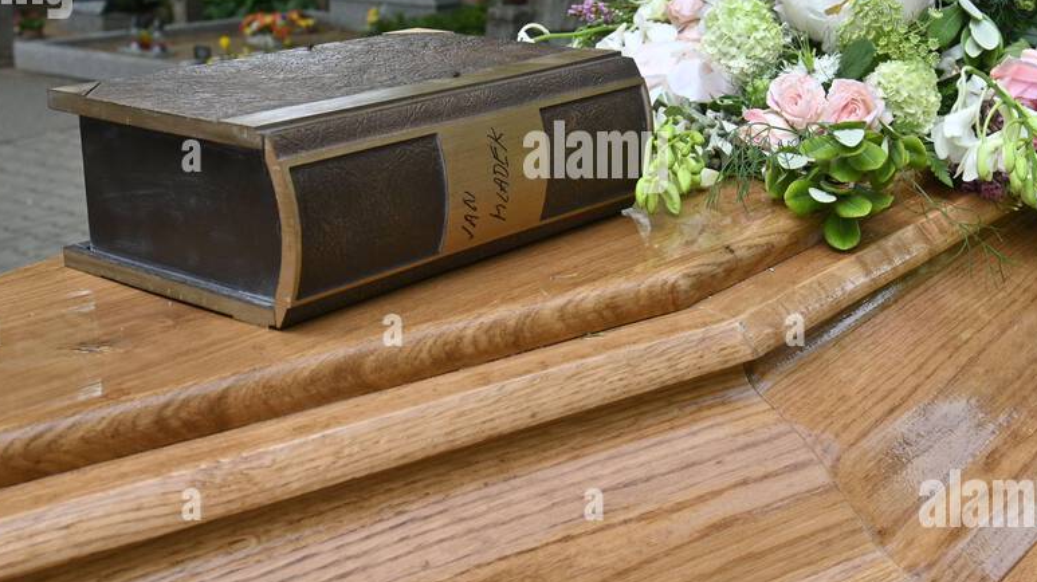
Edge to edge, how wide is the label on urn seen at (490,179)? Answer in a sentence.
I'd estimate 0.07 m.

